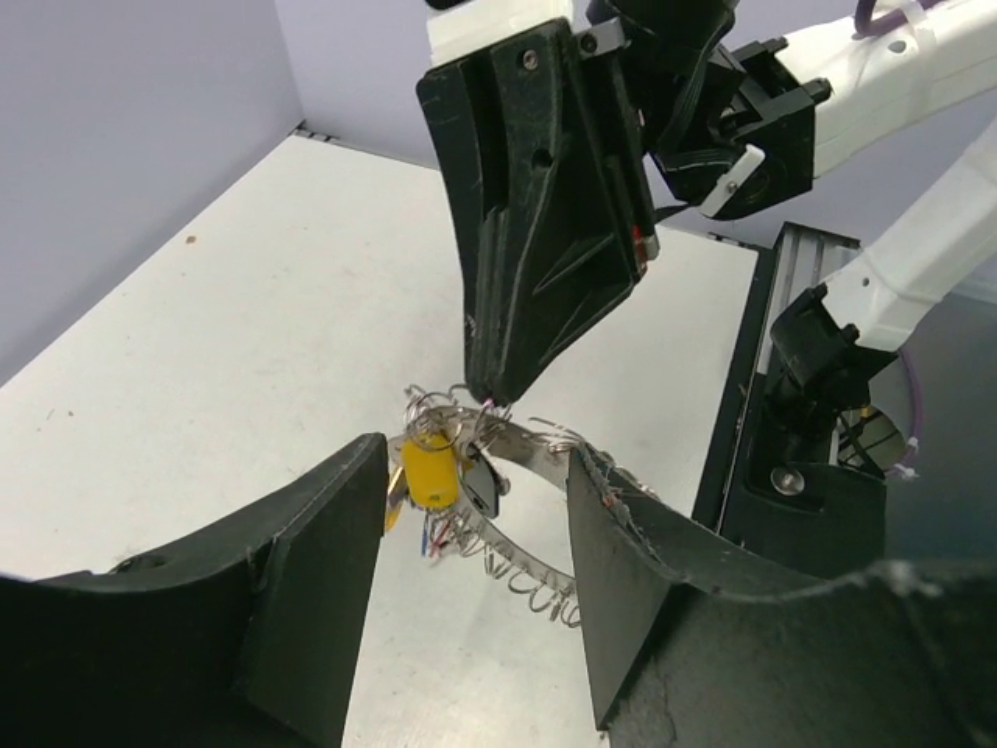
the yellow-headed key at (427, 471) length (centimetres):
2.8
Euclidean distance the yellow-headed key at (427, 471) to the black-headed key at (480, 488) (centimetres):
2.3
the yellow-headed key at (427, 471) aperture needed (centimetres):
1.8
